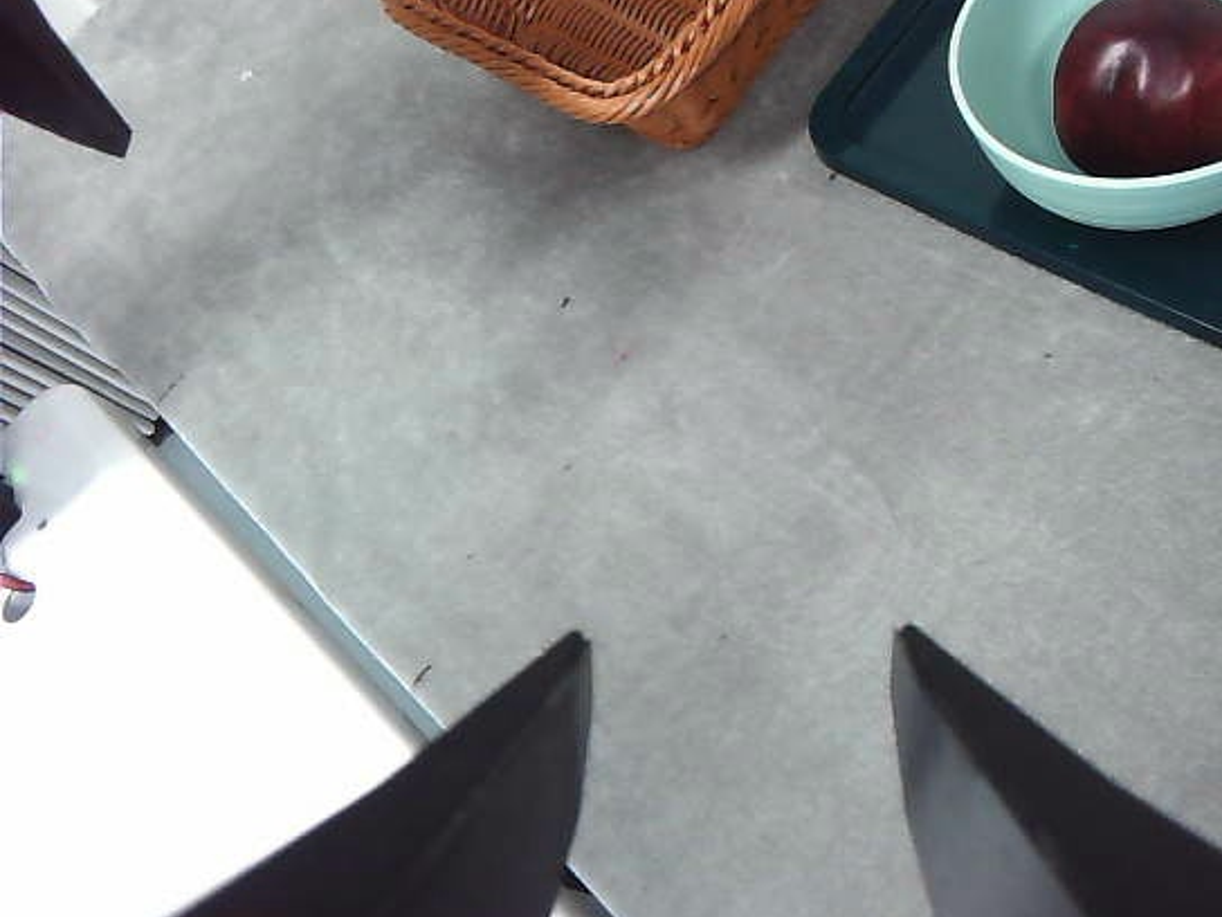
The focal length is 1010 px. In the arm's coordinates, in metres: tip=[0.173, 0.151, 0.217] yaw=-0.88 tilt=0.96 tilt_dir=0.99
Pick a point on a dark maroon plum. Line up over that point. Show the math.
Dark maroon plum: at (1157, 77)
Going straight down, the gripper lands at: (1002, 861)
Offset right in the image ≈ 0.081 m
Offset up in the image ≈ 0.206 m
Image right, in the arm's axes = (cos(yaw), sin(yaw)) = (cos(-0.88), sin(-0.88)) = (0.637, -0.771)
Image up, in the arm's axes = (-sin(yaw), cos(yaw)) = (0.771, 0.637)
Move = offset right × image right + offset up × image up = 0.081 × (0.637, -0.771) + 0.206 × (0.771, 0.637) = (0.210, 0.069) m
Target = tip + move = (0.173, 0.151) + (0.210, 0.069) = (0.383, 0.220) m
Length of the move = √(0.210² + 0.069²) = 0.221 m
Lined up before the move (within 0.02 m)? 0.221 ≥ 0.02, so no
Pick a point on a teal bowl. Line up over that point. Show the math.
Teal bowl: at (1054, 142)
Going straight down, the gripper lands at: (1002, 861)
Offset right in the image ≈ 0.049 m
Offset up in the image ≈ 0.231 m
Image right, in the arm's axes = (cos(yaw), sin(yaw)) = (cos(-0.88), sin(-0.88)) = (0.637, -0.771)
Image up, in the arm's axes = (-sin(yaw), cos(yaw)) = (0.771, 0.637)
Move = offset right × image right + offset up × image up = 0.049 × (0.637, -0.771) + 0.231 × (0.771, 0.637) = (0.209, 0.109) m
Target = tip + move = (0.173, 0.151) + (0.209, 0.109) = (0.382, 0.260) m
Length of the move = √(0.209² + 0.109²) = 0.236 m
Lined up before the move (within 0.02 m)? 0.236 ≥ 0.02, so no
